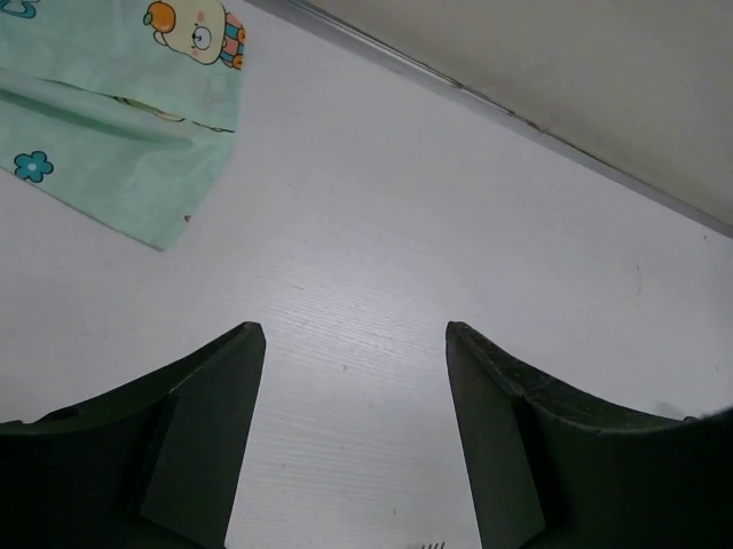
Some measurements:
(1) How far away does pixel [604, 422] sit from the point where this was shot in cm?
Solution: 6.4cm.
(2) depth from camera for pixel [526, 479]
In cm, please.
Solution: 7.4cm.
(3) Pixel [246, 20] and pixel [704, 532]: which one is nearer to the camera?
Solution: Pixel [704, 532].
